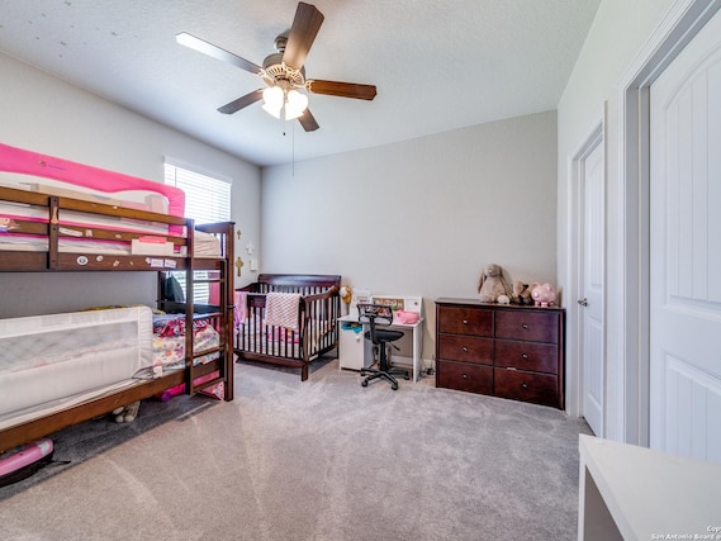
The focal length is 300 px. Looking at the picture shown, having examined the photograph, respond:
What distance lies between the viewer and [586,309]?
2234 millimetres

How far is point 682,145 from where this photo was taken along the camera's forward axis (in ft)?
3.78

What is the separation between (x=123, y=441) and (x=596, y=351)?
323 centimetres

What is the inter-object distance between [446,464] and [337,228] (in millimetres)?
2837

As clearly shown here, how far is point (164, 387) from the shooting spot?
2.08 m

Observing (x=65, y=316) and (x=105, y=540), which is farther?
(x=65, y=316)

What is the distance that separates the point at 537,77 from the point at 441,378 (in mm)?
2672

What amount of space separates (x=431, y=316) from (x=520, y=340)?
101 centimetres

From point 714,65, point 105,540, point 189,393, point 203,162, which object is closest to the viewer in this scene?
point 714,65

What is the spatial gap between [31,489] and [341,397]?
1.91 meters

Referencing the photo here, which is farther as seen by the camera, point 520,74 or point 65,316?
point 520,74

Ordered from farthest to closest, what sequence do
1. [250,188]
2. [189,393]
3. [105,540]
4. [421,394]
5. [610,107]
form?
[250,188] > [421,394] > [189,393] > [610,107] > [105,540]

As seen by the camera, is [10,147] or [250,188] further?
[250,188]

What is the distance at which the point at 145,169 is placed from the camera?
9.45 feet

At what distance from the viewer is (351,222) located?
12.5 feet

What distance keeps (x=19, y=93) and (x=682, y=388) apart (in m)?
4.19

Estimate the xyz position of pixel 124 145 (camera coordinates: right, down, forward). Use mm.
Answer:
(-2202, -1170, 2717)

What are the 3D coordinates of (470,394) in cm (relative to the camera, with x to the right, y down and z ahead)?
(100, 113, 273)

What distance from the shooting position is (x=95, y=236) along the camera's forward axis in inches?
65.6

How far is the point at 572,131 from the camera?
7.73ft

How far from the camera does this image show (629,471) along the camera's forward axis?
59cm

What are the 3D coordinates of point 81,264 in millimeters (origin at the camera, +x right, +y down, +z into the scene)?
(-1562, -35, 1626)

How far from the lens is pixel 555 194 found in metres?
2.87
